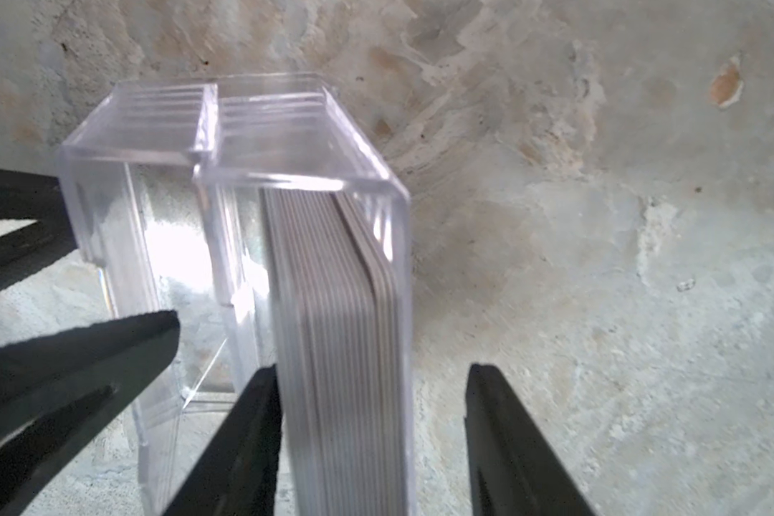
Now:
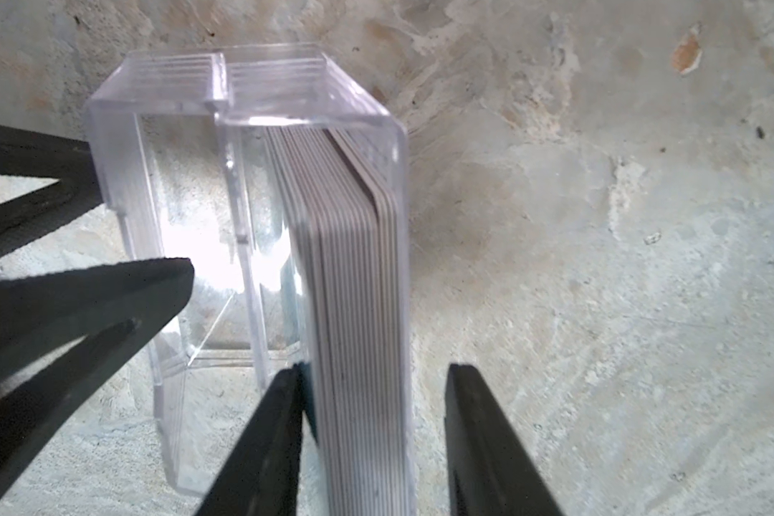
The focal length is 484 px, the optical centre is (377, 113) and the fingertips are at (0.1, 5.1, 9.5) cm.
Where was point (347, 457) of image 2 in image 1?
out of view
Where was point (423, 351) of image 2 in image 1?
[432, 399]
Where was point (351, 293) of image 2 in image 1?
[346, 381]
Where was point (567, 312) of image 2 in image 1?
[591, 361]
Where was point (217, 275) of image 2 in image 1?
[213, 312]
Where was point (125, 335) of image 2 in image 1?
[102, 401]
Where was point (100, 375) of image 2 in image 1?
[74, 445]
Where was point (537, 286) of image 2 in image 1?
[557, 333]
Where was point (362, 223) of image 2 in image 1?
[358, 304]
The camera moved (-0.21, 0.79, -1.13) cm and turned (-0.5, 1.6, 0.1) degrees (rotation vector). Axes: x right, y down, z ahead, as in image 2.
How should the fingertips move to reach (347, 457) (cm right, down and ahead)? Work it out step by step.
Match in image 1: out of view, so can't triangulate
Depth: about 8.9 cm
Right of the camera: about -0.5 cm
Down from the camera: about 5.9 cm
From the fingertips = (right, down, depth) - fingertips = (-0.5, 5.9, 8.9) - (0.1, 5.1, 9.5) = (-0.6, 0.8, -0.6) cm
Between the fingers? yes
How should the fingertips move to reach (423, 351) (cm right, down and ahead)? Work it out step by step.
Match in image 1: (432, 399)
Lens distortion: small
With the camera's turn undone = (432, 399) rotated by (0.5, -1.6, -0.1) degrees = (419, 392)
Shift in y = 392 - 351 = 41 px
Pixels from centre = 392 - 113 = 279 px
Depth = (focal length * move down - pixels from centre * move ahead) / shift = (484 * 0.79 - 279 * (-1.13)) / 41 = (382.36 - (-315.27)) / 41 = 697.63 / 41 = 17.0 cm
Right of the camera: about 1.6 cm
Down from the camera: about 7.8 cm
From the fingertips = (right, down, depth) - fingertips = (1.6, 7.8, 17.0) - (0.1, 5.1, 9.5) = (1.5, 2.7, 7.5) cm
Between the fingers? no
